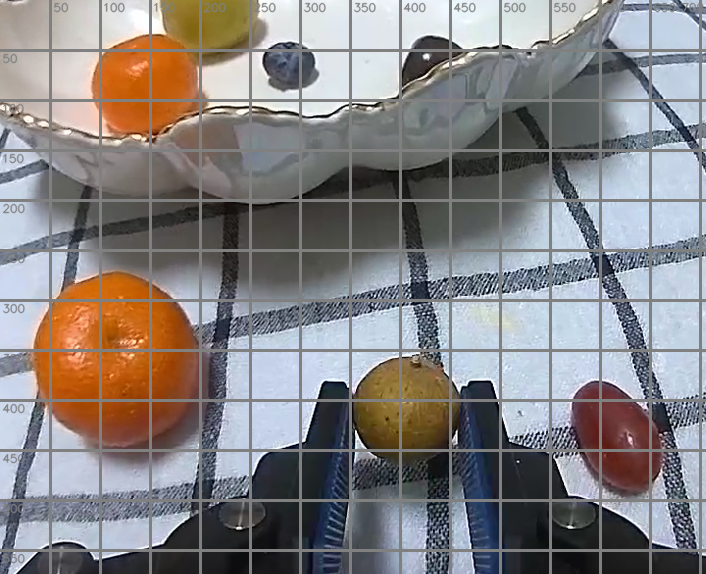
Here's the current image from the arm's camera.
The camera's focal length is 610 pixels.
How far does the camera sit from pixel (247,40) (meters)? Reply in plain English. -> About 0.274 m from the camera.
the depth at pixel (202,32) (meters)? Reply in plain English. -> I'd say 0.251 m.
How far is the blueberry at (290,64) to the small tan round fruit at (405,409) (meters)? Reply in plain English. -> That's roughly 0.173 m.
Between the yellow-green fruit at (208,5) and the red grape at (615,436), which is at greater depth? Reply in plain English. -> My answer is the yellow-green fruit.
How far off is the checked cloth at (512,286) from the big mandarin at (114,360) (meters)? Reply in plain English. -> Best guess: 0.114 m.
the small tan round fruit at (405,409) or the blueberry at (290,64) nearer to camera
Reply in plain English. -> The small tan round fruit is closest.
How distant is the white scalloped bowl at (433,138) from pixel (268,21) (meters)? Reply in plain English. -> Estimated: 0.165 m.
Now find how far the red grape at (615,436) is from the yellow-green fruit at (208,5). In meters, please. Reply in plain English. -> The distance is about 0.234 m.
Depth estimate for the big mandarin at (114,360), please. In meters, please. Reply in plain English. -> The camera is 0.142 m from the big mandarin at (114,360).
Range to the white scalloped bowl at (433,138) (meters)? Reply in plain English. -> 0.165 m, roughly.
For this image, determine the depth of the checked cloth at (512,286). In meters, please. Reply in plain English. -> I'd estimate 0.178 m.
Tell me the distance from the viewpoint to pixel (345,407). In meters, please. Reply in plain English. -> Somewhere near 0.111 m.
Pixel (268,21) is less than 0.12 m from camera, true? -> no
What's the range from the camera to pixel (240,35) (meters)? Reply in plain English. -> About 0.261 m from the camera.
